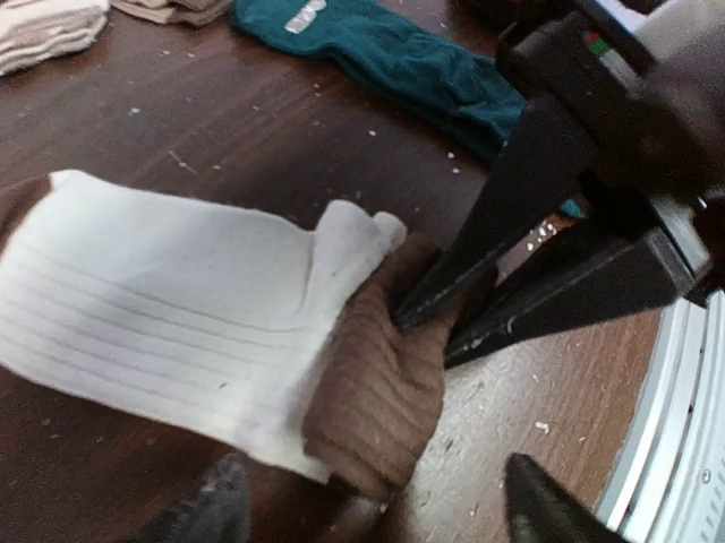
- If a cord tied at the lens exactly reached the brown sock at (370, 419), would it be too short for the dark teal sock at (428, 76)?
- Yes.
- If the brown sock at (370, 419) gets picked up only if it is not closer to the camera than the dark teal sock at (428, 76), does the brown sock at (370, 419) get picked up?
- No.
